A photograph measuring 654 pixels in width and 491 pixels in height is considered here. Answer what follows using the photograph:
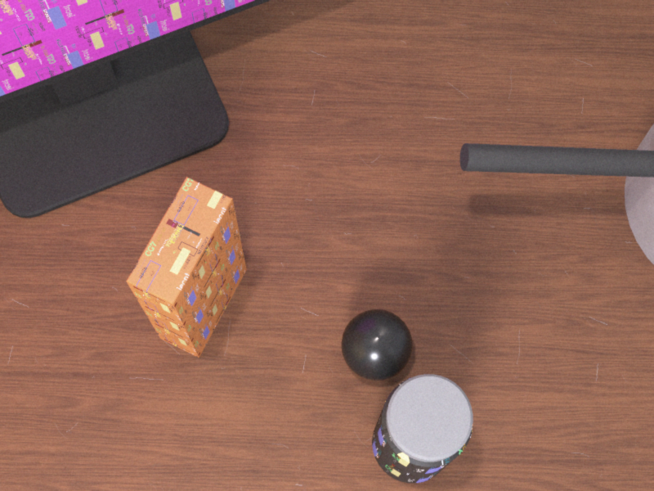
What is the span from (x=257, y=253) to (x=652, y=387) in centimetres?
36.6

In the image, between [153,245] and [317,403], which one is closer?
[153,245]

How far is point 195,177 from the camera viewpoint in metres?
0.96

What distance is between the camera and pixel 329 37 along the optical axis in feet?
3.31

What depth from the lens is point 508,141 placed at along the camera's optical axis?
97.9cm

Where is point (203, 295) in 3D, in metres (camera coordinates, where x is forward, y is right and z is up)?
(0.818, -0.096, -0.039)

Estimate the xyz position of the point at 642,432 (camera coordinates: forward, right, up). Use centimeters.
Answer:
(89.6, 27.1, -16.0)

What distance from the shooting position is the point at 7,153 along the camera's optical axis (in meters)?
0.96

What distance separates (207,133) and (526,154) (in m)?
0.30

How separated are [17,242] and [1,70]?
16.3 cm

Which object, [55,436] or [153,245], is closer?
[153,245]

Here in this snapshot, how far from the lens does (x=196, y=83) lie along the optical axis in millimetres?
981

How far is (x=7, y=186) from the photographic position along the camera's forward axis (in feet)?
3.10

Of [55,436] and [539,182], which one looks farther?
[539,182]

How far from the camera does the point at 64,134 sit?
963mm

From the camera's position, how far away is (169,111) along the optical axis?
97.2 cm

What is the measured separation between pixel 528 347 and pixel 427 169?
7.38 inches

